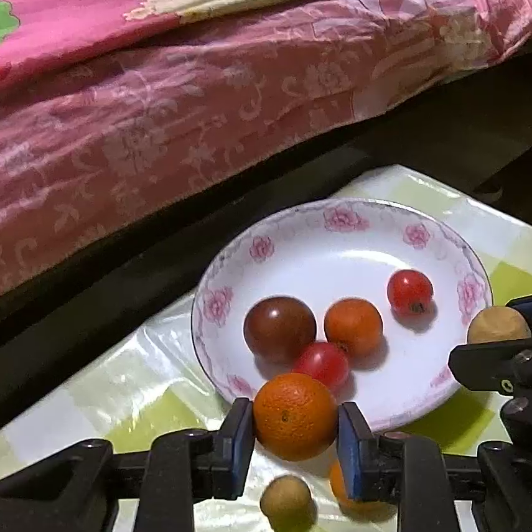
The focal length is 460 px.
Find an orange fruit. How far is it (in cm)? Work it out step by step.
Pixel: (293, 406)
Edge pixels: (294, 373), (294, 460)
Size in the image = 460 - 373 = 87 px
True size ≈ 2.9 cm
Distance = focal length · true size / size in the image = 460 · 2.9 / 87 = 15.3 cm
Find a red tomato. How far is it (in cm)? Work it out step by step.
Pixel: (410, 290)
Edge pixels: (387, 292), (432, 292)
Size in the image = 432 - 387 = 45 px
True size ≈ 2.8 cm
Distance = focal length · true size / size in the image = 460 · 2.8 / 45 = 28.6 cm
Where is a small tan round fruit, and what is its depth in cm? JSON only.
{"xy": [494, 324], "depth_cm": 16.5}
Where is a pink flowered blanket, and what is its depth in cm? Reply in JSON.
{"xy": [13, 128], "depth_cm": 23.8}
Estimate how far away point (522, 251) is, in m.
0.316
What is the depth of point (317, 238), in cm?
33.6
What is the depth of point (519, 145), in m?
0.585
